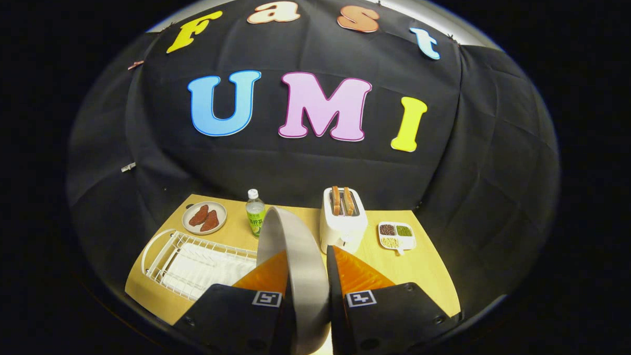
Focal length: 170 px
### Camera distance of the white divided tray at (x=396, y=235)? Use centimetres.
56.0

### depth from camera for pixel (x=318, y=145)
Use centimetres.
67.8

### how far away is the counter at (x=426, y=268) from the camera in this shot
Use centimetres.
41.2

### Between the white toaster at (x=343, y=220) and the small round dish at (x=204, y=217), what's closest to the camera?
white toaster

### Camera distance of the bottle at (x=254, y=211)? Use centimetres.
47.0

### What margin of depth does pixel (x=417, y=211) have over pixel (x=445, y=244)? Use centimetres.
25.5

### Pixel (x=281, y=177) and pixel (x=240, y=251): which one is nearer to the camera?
pixel (x=240, y=251)

